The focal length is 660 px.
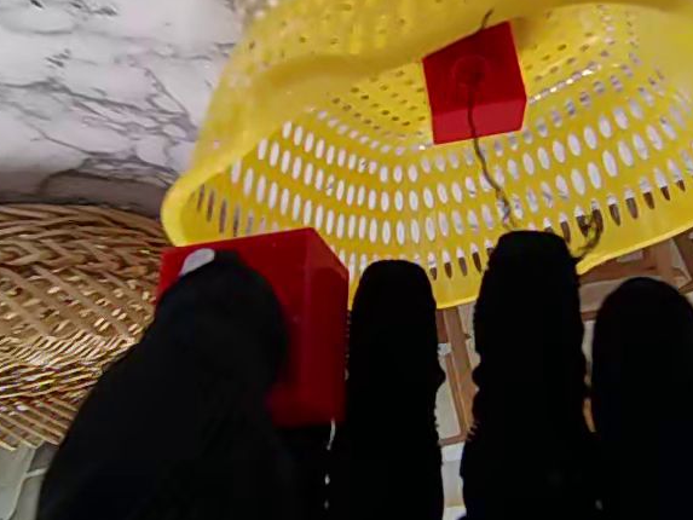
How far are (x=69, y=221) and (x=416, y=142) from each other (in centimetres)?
15.9

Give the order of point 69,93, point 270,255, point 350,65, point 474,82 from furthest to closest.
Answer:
1. point 69,93
2. point 474,82
3. point 350,65
4. point 270,255

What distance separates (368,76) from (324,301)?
0.054 metres

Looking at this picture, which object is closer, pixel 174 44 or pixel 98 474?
pixel 98 474

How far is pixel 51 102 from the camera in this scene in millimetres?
251

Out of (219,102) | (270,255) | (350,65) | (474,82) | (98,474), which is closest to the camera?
(98,474)

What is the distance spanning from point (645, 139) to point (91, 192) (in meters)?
0.239

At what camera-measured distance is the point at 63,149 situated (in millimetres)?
279

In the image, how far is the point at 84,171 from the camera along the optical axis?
0.296 metres

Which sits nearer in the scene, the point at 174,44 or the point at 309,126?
the point at 174,44

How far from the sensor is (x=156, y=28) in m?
0.223

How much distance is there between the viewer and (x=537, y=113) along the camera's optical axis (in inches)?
10.53

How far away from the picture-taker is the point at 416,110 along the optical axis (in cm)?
27.2

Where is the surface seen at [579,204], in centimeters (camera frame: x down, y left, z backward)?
(-2.2, -9.5, -26.6)

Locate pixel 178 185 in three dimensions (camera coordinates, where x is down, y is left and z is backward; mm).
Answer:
(-19, 44, -178)

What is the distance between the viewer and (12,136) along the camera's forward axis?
0.267m

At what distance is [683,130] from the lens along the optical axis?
0.752 feet

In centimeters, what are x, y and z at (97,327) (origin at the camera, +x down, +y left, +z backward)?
(2.9, 10.5, -28.4)

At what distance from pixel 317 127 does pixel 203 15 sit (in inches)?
2.42

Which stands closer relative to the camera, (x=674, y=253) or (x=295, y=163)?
(x=295, y=163)

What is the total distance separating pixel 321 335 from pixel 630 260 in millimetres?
619

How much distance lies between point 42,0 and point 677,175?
0.217 meters

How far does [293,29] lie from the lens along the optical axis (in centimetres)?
18.0
